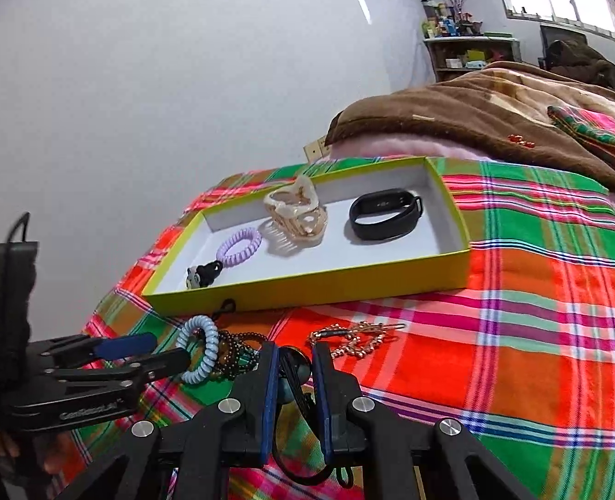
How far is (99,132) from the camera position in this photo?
2.193ft

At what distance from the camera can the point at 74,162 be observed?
63.8cm

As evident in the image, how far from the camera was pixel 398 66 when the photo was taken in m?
1.50

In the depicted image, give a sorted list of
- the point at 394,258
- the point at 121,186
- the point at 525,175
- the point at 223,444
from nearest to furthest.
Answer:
1. the point at 223,444
2. the point at 394,258
3. the point at 525,175
4. the point at 121,186

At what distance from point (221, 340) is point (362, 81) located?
61.56 inches

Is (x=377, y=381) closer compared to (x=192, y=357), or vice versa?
(x=377, y=381)

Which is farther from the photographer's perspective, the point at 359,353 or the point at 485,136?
the point at 485,136

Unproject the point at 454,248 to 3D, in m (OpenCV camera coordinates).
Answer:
(0.108, -0.003, 0.190)

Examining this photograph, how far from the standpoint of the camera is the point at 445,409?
11.3 cm

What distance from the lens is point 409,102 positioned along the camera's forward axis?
18.66 inches

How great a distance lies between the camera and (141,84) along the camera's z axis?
0.71 metres

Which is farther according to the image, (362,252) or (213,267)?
(213,267)

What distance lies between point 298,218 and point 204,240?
6.20 inches

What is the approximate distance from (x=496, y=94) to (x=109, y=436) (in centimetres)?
90.1

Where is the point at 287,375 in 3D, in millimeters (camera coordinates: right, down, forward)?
(-8, 51, 109)

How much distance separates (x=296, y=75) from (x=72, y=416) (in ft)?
4.32

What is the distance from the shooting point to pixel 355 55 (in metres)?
1.26

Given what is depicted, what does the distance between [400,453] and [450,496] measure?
0.02 meters

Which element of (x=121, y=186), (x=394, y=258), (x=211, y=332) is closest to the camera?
(x=211, y=332)

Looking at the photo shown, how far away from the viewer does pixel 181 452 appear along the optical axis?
0.178 feet

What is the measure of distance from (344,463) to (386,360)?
0.10 meters

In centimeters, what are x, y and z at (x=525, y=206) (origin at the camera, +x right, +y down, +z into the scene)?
(20.1, -4.6, 20.3)

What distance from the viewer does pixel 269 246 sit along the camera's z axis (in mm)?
279
